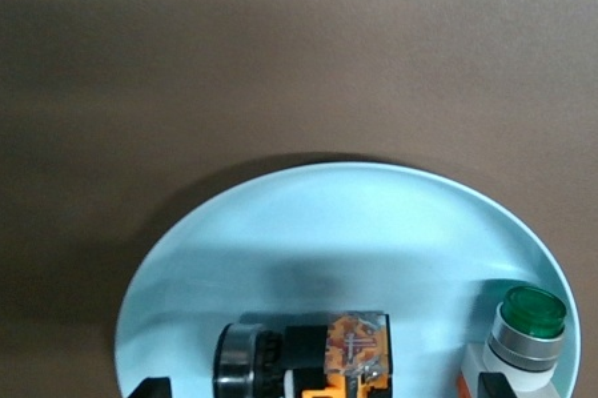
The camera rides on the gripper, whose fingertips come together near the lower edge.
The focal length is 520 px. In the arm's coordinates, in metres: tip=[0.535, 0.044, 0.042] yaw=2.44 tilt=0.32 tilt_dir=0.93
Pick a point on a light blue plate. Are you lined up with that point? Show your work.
Light blue plate: at (334, 237)
Spot straight below the gripper: (333, 294)
Error right in the image ~ 0.001 m
Error up in the image ~ 0.026 m
Image right, in the arm's axes = (cos(yaw), sin(yaw)) = (cos(2.44), sin(2.44)) = (-0.764, 0.645)
Image up, in the arm's axes = (-sin(yaw), cos(yaw)) = (-0.645, -0.764)
Move = error right * image right + error up * image up = 0.001 * (-0.764, 0.645) + 0.026 * (-0.645, -0.764) = (-0.018, -0.019) m
Target = tip + move = (0.535, 0.044) + (-0.018, -0.019) = (0.517, 0.025) m
Distance to move = sqrt((-0.018)**2 + (-0.019)**2) = 0.026 m
Lined up (within 0.02 m)? 0.026 >= 0.02, so no
